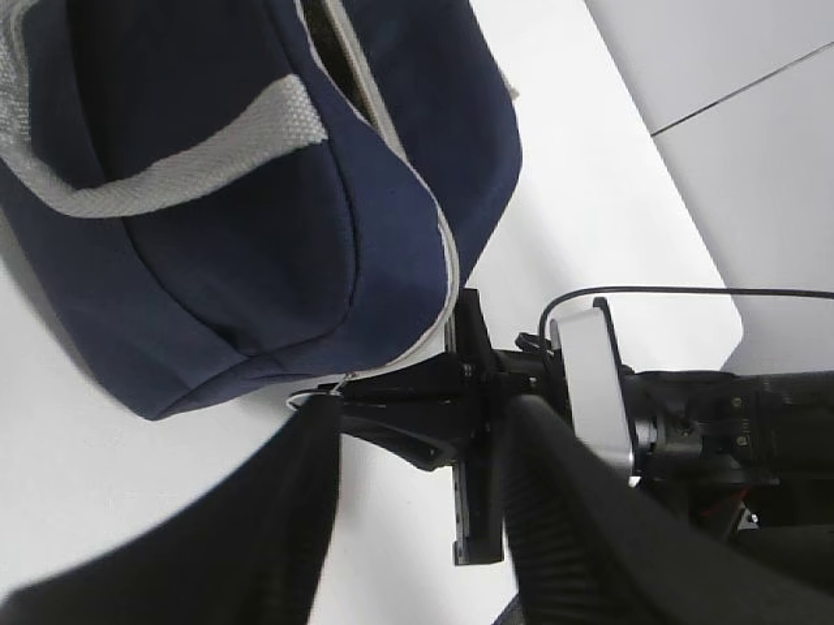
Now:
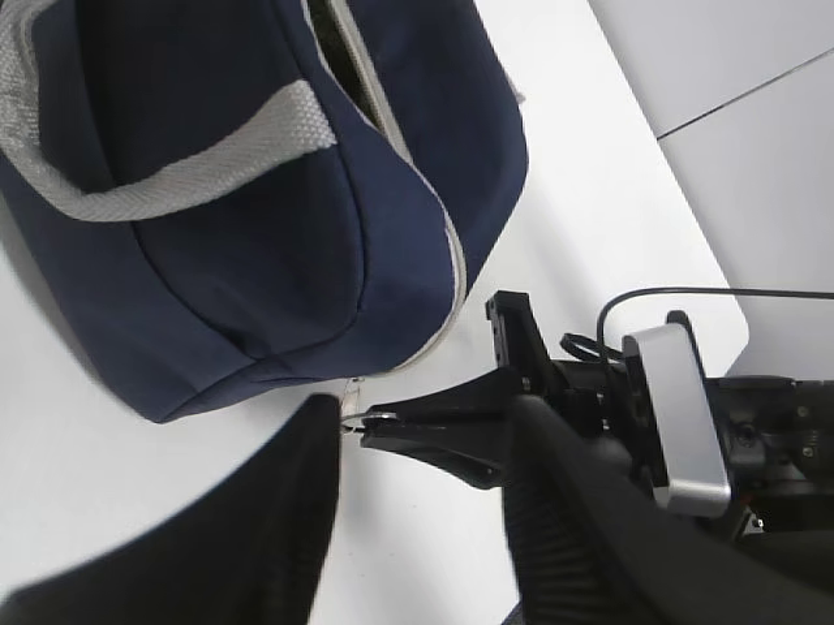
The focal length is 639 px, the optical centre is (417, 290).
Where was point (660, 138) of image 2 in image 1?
[654, 135]
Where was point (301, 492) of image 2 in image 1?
on the gripper
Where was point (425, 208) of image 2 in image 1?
[418, 204]
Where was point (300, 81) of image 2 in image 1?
[291, 76]
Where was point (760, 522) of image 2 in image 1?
[754, 517]
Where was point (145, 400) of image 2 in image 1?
[138, 398]
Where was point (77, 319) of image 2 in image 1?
[69, 317]
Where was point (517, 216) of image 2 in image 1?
[512, 213]
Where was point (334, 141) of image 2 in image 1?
[325, 136]
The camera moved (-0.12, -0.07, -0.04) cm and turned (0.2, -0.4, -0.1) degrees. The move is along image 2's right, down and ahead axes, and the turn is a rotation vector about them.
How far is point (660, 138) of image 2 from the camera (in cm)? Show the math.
Same point in image 1: (654, 135)
Lens distortion: small
Without the rotation = (654, 135) rotated by (-0.2, 0.4, 0.1) degrees = (659, 137)
Parallax in x = 659 - 660 = -1 px, too small to triangulate
Depth ≈ 79.7 cm
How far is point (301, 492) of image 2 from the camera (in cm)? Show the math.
Same point in image 1: it moves with the camera, so can't triangulate
Depth ≈ 8.6 cm
